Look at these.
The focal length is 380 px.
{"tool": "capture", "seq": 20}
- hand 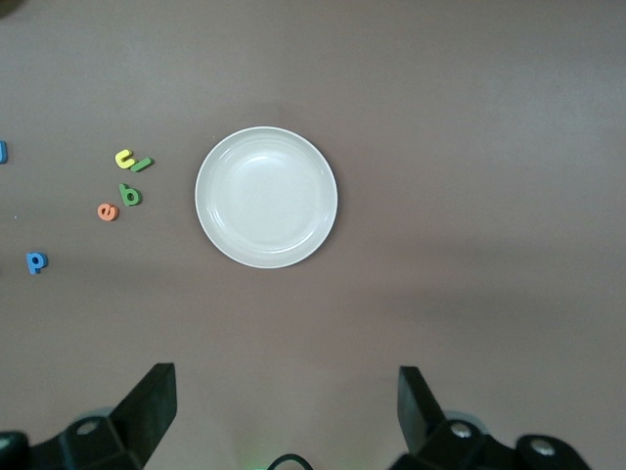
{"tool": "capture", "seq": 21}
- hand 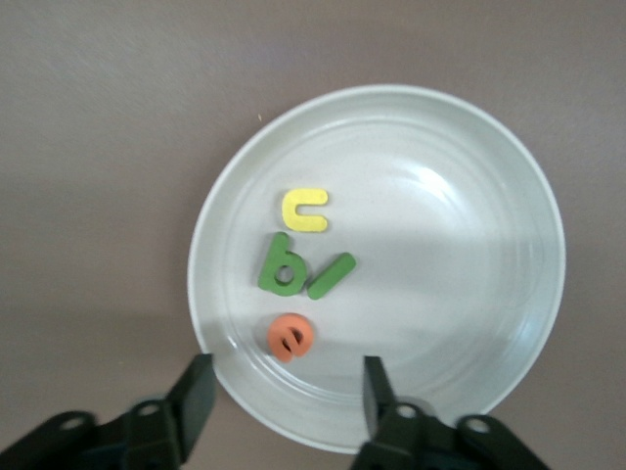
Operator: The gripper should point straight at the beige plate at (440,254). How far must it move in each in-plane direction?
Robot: Right: 8.4 centimetres and up: 4.2 centimetres.
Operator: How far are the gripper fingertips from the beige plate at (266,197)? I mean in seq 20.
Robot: About 40.8 centimetres.
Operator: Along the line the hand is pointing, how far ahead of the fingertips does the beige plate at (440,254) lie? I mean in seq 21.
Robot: About 6.1 centimetres.
